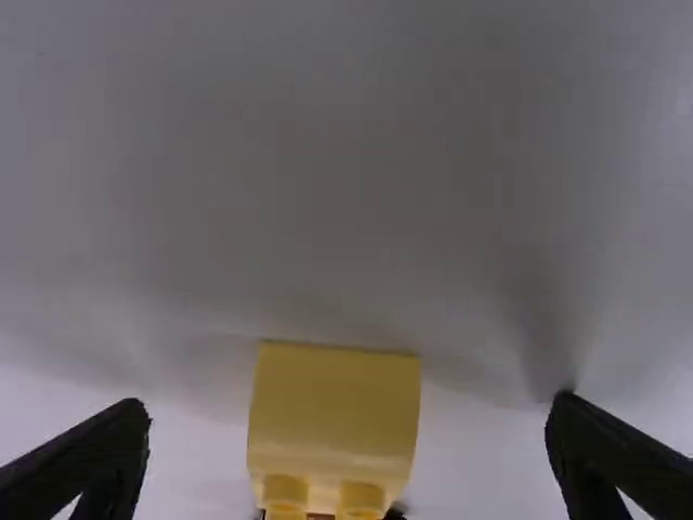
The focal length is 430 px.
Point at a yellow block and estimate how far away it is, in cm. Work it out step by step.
Pixel: (336, 411)
Edges: (249, 428), (414, 443)
Size in pixels = √((414 − 249)² + (443 − 428)²) = 166 px
Actual size ≈ 3.1 cm
Depth = focal length × actual size / size in pixels = 430 × 3.1 / 166 = 8.0 cm
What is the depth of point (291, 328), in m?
0.081
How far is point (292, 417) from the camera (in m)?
0.079
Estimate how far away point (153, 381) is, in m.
0.100
